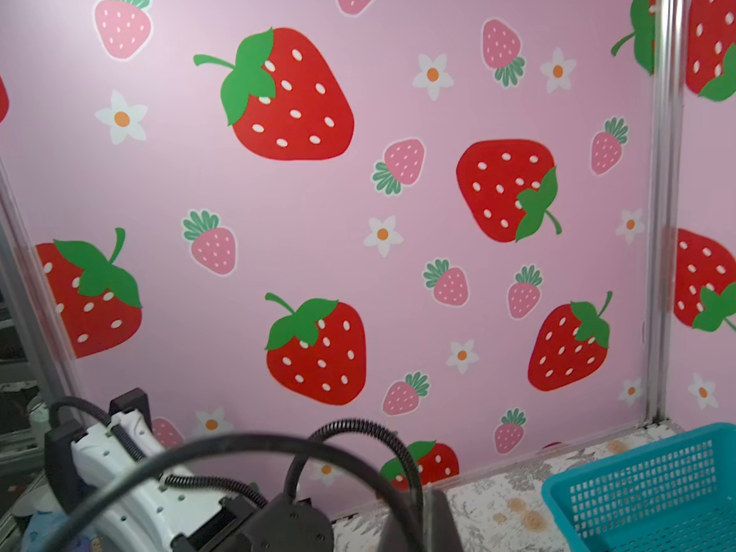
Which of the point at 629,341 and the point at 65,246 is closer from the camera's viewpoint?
the point at 65,246

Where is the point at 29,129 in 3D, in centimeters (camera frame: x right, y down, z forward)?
(-43.6, -18.0, 61.8)

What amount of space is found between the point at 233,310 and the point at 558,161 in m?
0.585

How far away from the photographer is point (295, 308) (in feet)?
2.334

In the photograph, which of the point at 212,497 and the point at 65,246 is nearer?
the point at 212,497

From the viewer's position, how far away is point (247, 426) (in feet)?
2.468

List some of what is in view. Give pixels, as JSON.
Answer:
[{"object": "black cable", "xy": [213, 442]}]

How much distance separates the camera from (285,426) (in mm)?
760

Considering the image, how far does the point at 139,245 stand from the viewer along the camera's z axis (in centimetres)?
66.6

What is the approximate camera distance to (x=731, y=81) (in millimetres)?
579

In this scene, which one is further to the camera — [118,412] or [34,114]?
[34,114]

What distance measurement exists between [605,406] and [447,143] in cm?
60.4

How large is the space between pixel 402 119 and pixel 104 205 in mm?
439

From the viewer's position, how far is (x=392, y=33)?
62.8cm

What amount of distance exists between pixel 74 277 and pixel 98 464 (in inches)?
12.13

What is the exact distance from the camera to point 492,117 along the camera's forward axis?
2.200 feet

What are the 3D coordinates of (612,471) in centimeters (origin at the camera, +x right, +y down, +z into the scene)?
(36.4, 27.2, 59.0)

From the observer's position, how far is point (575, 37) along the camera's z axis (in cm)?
65.3
